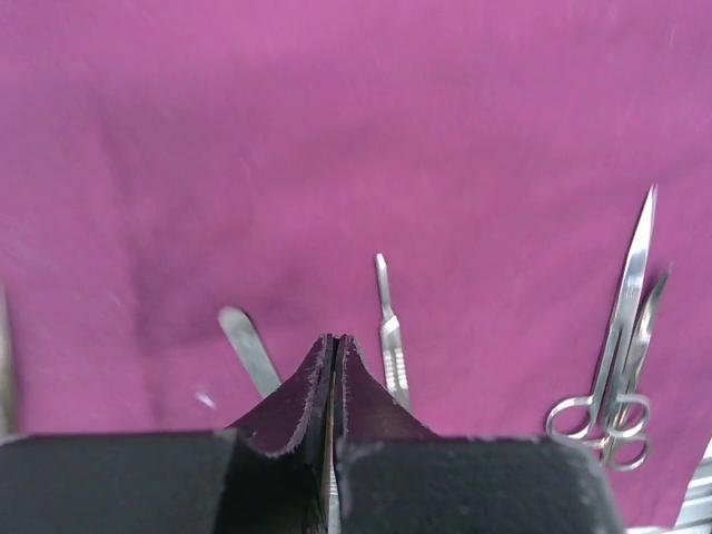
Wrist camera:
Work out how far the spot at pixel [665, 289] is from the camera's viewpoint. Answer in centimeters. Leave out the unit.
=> 20.4
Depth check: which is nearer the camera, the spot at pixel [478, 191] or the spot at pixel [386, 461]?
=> spot at pixel [386, 461]
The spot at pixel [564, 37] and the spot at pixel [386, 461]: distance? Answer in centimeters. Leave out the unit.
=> 16.8
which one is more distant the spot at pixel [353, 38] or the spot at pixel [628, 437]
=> spot at pixel [628, 437]
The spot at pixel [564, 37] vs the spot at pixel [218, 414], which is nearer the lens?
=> spot at pixel [564, 37]
